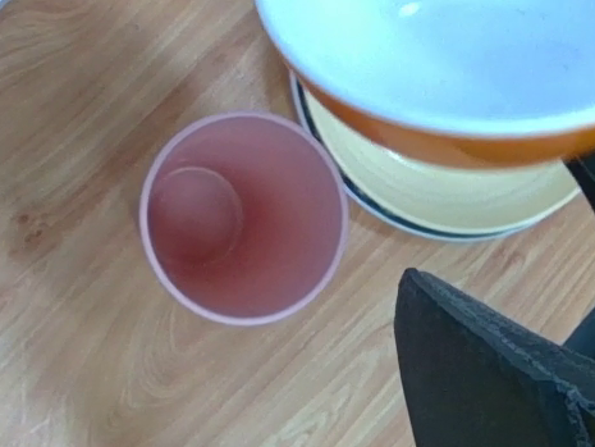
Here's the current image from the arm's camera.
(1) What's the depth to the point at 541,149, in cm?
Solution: around 20.1 centimetres
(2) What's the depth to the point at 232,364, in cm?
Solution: around 47.2 centimetres
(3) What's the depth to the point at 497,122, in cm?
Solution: around 19.5 centimetres
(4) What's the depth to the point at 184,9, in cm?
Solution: around 46.2 centimetres
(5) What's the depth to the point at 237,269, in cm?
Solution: around 42.8 centimetres
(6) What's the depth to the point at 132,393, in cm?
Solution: around 45.5 centimetres
